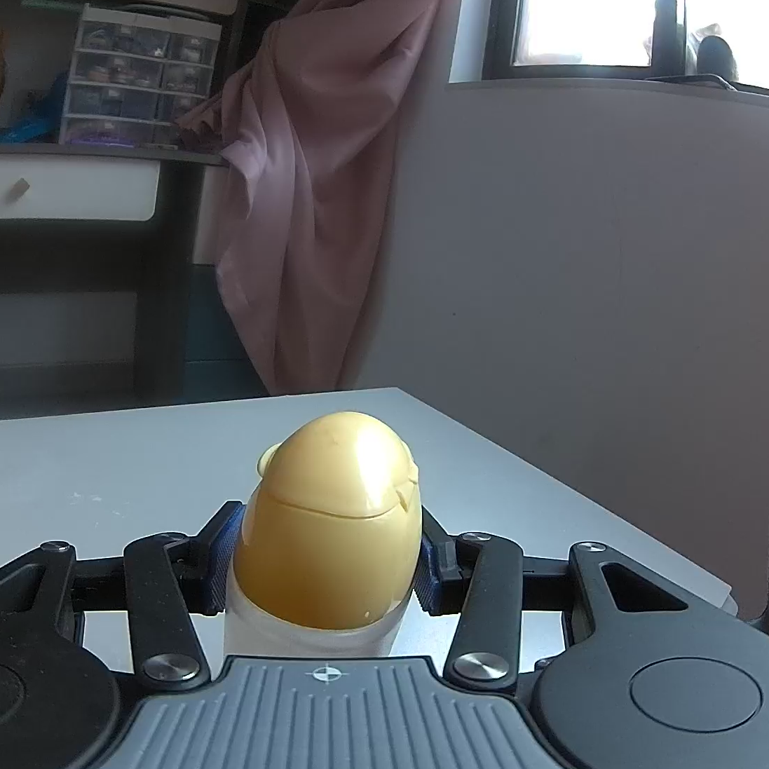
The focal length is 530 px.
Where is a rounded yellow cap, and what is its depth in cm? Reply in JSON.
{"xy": [331, 523], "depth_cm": 10.0}
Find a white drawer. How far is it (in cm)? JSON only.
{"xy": [19, 198], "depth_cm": 81.4}
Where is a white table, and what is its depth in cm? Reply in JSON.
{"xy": [124, 464], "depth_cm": 32.2}
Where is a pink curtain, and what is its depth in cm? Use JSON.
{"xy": [327, 148], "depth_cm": 105.8}
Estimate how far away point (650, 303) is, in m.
0.68
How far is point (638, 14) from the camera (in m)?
0.68
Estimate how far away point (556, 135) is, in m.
0.77
